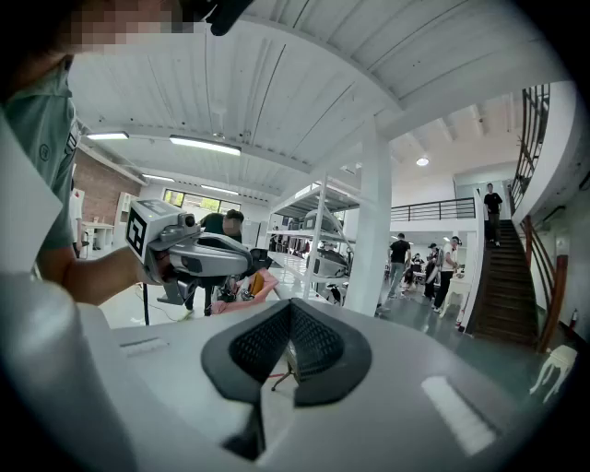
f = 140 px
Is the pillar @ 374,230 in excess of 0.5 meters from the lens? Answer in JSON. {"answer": true}
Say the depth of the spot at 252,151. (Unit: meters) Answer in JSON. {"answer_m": 2.335}
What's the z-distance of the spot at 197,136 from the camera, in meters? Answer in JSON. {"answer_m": 1.939}
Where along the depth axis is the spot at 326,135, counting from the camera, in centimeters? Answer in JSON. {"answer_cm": 179.0}
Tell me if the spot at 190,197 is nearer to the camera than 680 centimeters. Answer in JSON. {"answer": true}
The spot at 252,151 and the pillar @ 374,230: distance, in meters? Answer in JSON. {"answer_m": 2.428}
